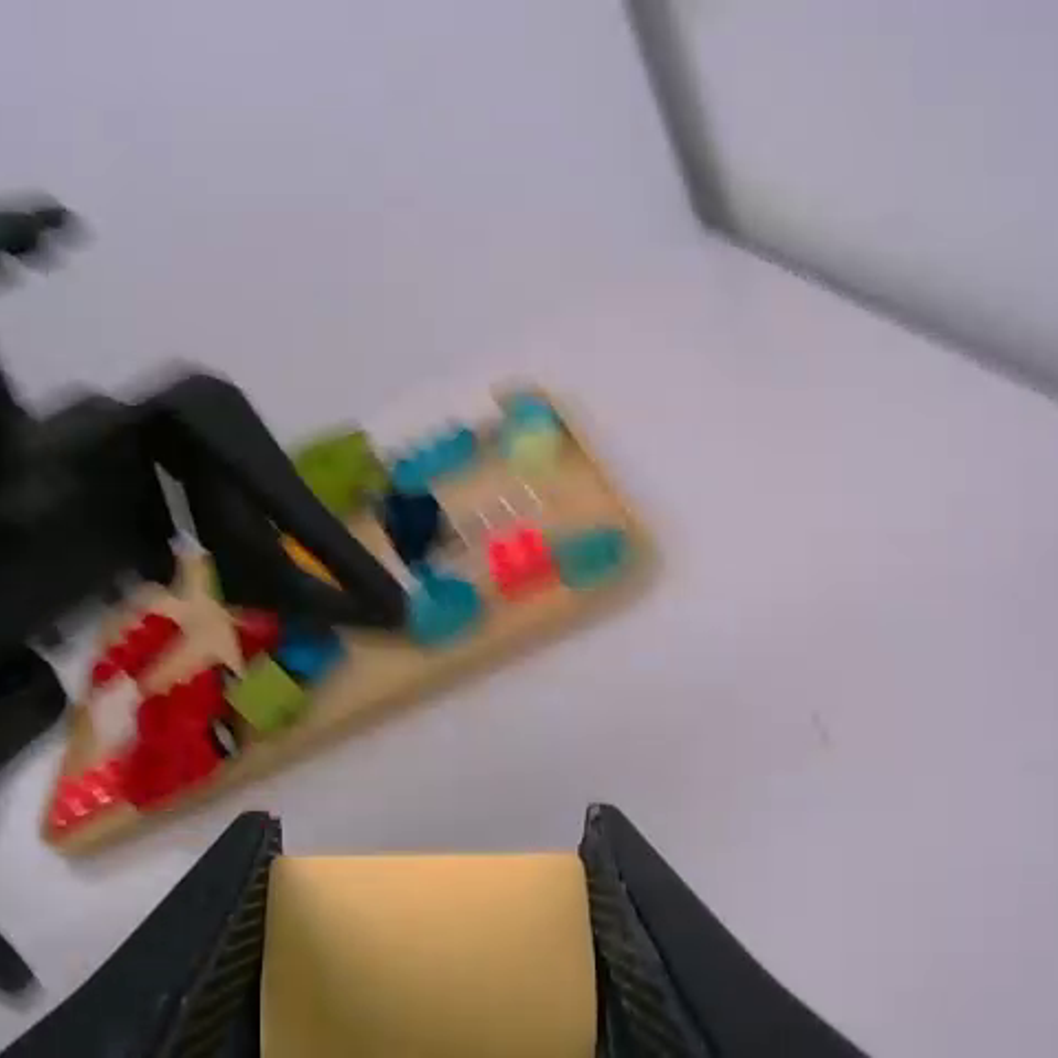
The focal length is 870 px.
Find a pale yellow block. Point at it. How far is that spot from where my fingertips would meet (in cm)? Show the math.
Where the fingertips would meet: at (427, 856), depth ≈ 9.5 cm
Pale yellow block: at (402, 957), depth ≈ 8.2 cm
Ahead = object depth - fingertip depth = 8.2 - 9.5 = -1.3 cm
Right of the fingertips ≈ -0.3 cm
Down from the fingertips ≈ 0.5 cm
Distance = √(ahead² + right² + down²) = √((-1.3)² + (-0.3)² + 0.5²) = 1.4 cm
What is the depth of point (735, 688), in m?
0.36
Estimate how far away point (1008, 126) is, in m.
0.39
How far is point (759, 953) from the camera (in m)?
0.27
